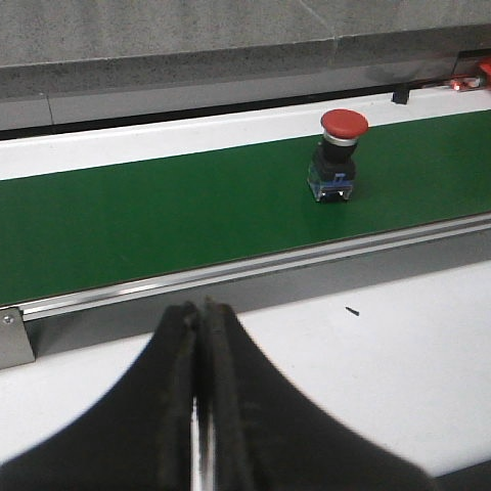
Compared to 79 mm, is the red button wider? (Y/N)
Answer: N
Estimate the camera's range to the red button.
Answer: Approx. 407 mm
